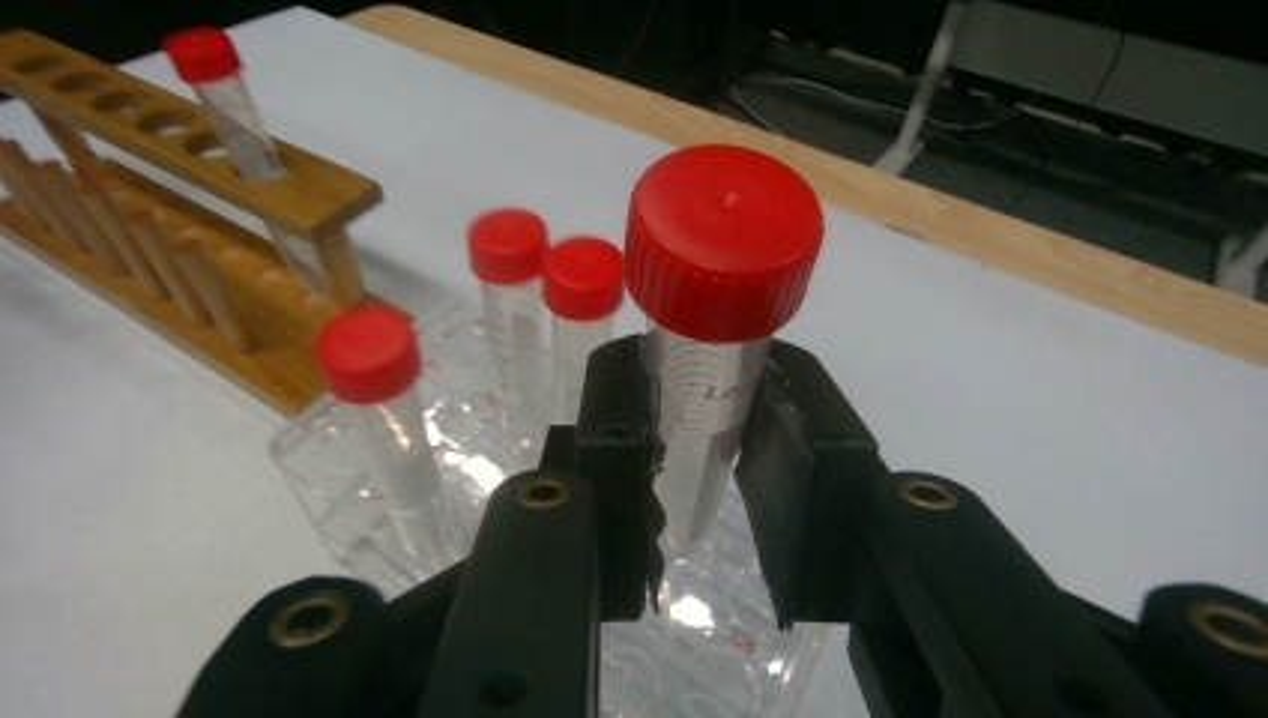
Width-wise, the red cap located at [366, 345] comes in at 19 mm.
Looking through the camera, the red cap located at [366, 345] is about 137 mm away.
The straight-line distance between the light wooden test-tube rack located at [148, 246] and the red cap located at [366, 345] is 183 mm.
